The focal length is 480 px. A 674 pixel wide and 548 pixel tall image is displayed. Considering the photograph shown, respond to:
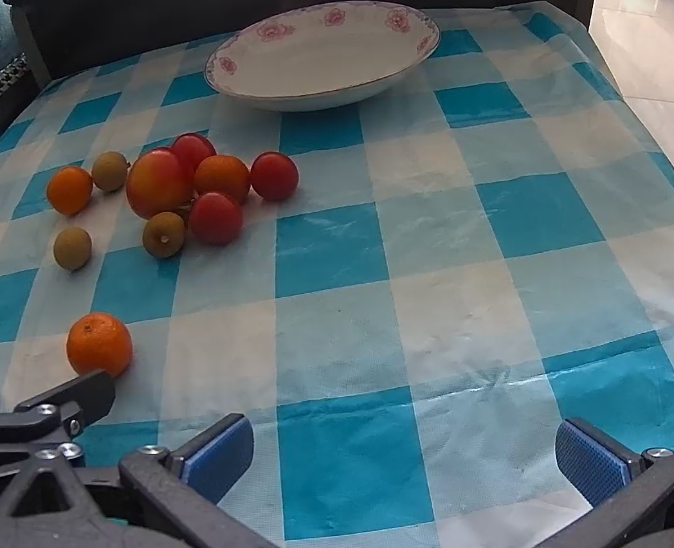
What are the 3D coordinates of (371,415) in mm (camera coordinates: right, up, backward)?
(13, -54, -178)

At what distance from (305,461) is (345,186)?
0.155 metres

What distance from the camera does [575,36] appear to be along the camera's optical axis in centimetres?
34.5

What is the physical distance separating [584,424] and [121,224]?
276 millimetres

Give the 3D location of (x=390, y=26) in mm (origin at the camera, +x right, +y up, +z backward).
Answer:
(39, 212, -367)

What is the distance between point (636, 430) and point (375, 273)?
134 mm

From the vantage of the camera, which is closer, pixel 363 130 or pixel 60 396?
pixel 60 396

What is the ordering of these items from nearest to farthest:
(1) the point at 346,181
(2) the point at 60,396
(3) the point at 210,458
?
1. (3) the point at 210,458
2. (2) the point at 60,396
3. (1) the point at 346,181

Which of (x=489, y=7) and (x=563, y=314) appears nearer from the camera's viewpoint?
(x=563, y=314)

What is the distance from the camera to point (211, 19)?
0.433 m

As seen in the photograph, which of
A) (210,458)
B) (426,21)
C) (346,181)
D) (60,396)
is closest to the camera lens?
(210,458)

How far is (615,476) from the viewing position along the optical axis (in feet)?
0.265

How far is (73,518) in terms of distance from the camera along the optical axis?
0.059m

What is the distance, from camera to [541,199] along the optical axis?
23.4 cm

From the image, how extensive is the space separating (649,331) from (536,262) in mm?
62

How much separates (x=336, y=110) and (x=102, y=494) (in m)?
0.294

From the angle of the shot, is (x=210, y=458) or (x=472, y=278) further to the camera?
(x=472, y=278)

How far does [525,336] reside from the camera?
186 mm

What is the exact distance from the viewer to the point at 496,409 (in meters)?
0.169

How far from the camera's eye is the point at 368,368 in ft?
0.630

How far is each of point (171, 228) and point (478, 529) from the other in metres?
0.204

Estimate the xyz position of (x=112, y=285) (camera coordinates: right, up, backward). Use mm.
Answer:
(-128, -5, -249)

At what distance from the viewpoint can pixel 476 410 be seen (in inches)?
6.72
